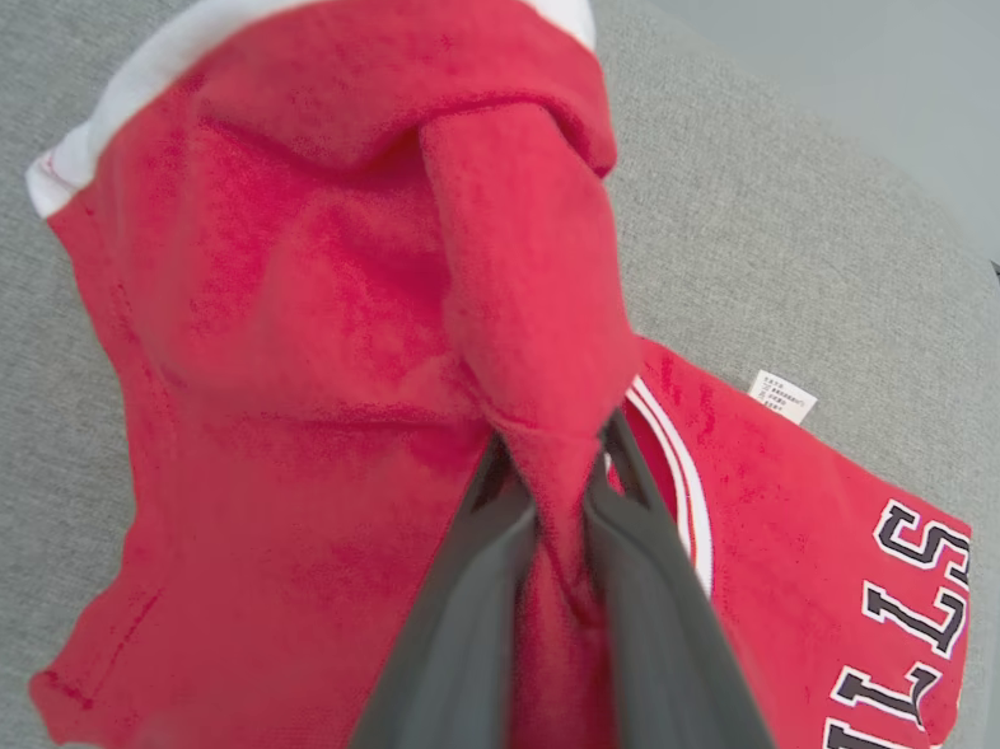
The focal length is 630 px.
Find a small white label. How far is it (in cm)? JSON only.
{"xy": [780, 396], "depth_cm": 24.4}
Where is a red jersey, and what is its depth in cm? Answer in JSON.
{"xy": [804, 547], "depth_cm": 22.1}
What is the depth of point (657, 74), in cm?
29.3
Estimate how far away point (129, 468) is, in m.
0.180
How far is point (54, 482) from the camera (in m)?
0.173
